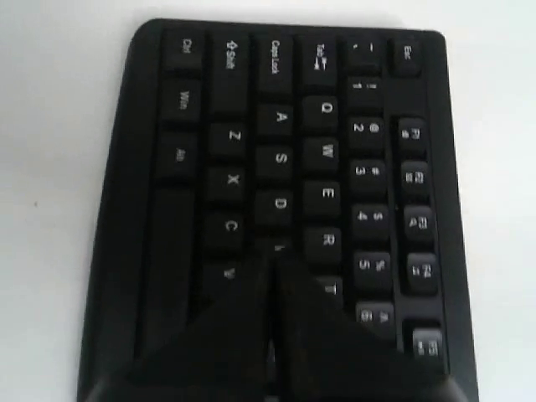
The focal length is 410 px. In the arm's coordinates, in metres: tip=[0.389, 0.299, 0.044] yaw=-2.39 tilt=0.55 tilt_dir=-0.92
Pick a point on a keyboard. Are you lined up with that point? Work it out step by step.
Keyboard: pixel (265, 138)
Where the gripper would land: (263, 291)
Gap right in the image: about -0.001 m
Gap up in the image: about 0.061 m
Image right, in the arm's axes = (cos(yaw), sin(yaw)) = (cos(-2.39), sin(-2.39)) = (-0.731, -0.683)
Image up, in the arm's axes = (-sin(yaw), cos(yaw)) = (0.683, -0.731)
Move = gap right * image right + gap up * image up = -0.001 * (-0.731, -0.683) + 0.061 * (0.683, -0.731) = (0.042, -0.044) m
Target = tip + move = (0.389, 0.299) + (0.042, -0.044) = (0.431, 0.255) m
Length of the move = sqrt(0.042^2 + (-0.044)^2) = 0.061 m
Lined up (within 0.02 m)? 0.061 >= 0.02, so no
